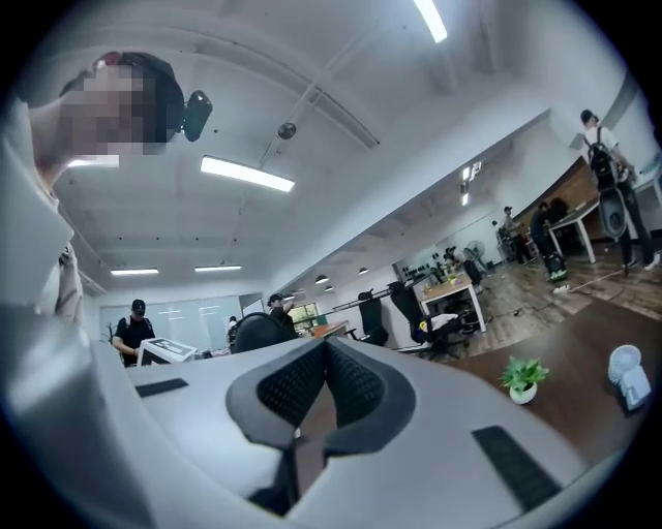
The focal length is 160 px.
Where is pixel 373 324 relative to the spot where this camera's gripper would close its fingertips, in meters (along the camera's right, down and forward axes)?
(0.702, 0.941, 2.124)

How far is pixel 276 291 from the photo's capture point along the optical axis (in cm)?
494.7

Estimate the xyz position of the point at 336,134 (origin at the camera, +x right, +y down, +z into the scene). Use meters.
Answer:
(0.137, -2.070, 2.165)

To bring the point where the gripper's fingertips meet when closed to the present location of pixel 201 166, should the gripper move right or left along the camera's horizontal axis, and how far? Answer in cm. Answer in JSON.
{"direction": "left", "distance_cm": 135.2}

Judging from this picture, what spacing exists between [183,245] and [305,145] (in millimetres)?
4011

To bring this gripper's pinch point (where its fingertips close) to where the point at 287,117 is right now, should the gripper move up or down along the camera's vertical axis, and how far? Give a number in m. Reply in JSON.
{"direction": "up", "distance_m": 2.053}

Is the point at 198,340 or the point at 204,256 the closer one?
the point at 198,340

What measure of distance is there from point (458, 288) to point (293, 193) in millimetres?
3488

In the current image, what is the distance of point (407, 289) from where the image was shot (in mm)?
2061

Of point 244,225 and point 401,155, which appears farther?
point 244,225

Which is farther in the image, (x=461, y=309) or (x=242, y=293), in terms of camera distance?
(x=242, y=293)

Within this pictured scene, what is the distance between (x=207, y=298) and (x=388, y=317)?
5067 mm

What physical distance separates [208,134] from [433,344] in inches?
167.01

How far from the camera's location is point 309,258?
370.0 cm

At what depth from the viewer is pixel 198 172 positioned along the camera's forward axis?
1924mm

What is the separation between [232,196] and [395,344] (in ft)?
13.16

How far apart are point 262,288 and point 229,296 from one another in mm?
1184

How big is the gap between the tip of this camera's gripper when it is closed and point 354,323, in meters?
2.90

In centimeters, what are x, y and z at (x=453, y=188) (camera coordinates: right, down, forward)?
(360.4, -206.3, 354.5)

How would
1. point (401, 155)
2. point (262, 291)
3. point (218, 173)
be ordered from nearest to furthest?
point (218, 173)
point (401, 155)
point (262, 291)

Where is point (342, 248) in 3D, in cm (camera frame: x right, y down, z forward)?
(29.3, -23.5, 313.3)

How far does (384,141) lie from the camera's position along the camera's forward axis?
2240 millimetres

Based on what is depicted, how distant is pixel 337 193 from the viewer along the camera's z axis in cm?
302.0

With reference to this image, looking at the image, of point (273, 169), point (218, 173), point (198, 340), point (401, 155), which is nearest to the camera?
point (218, 173)

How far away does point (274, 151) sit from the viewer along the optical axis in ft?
7.10

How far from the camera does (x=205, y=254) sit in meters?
4.13

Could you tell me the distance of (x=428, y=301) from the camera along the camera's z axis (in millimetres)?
1999
